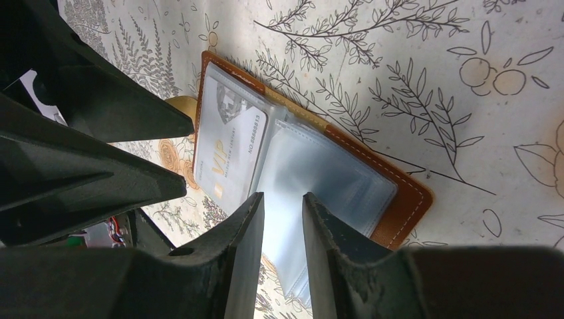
Prompt: In this image, which is closer: the spot at (269, 276) or the spot at (460, 29)? Return JSON.
Response: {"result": "spot at (460, 29)"}

Prompt: In this image, which is closer: the spot at (265, 198) or the spot at (377, 33)? Return JSON.
Response: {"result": "spot at (377, 33)"}

Prompt: In this image, which is closer: the spot at (28, 137) or the spot at (129, 162)? Return JSON.
Response: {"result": "spot at (28, 137)"}

Prompt: how far away is the spot at (533, 138) from the camera in this shot
I need it in centimeters. Return JSON.
Response: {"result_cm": 9.0}

Prompt: How far apart, point to point, are the spot at (460, 29) and the spot at (129, 162)? I need it in centimeters. Return JSON.
Response: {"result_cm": 14.3}

Prompt: Give the 3D distance separating the spot at (28, 137) and the spot at (265, 198). I need it in centimeters. Return JSON.
Response: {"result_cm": 11.1}

